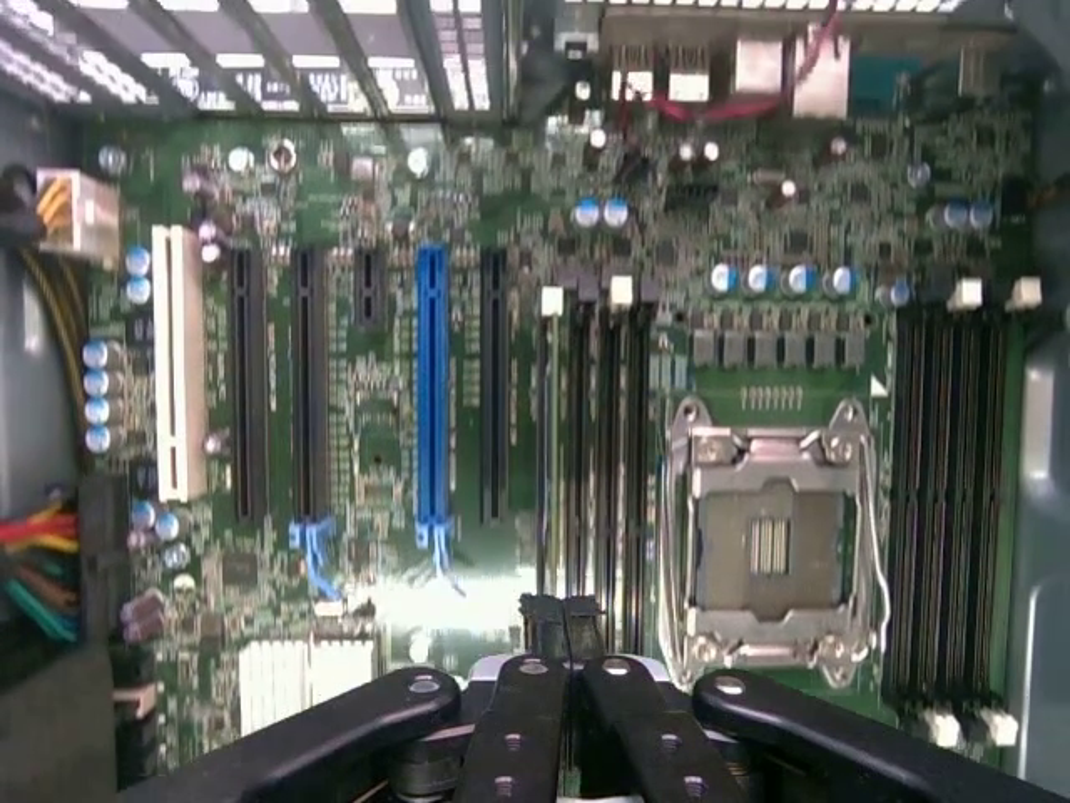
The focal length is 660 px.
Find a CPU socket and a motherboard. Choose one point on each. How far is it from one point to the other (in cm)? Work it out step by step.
CPU socket: pixel (771, 542), depth ~ 23.1 cm
Motherboard: pixel (387, 434), depth ~ 22.6 cm
Offset in the image plane ~ 13.9 cm
Depth offset = 23.1 - 22.6 = 0.5 cm
Distance = sqrt(offset in the image plane**2 + depth offset**2) = sqrt(13.9**2 + 0.5**2) = 13.9 cm
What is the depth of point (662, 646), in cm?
23.2
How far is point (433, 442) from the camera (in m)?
0.219
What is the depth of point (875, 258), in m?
0.229
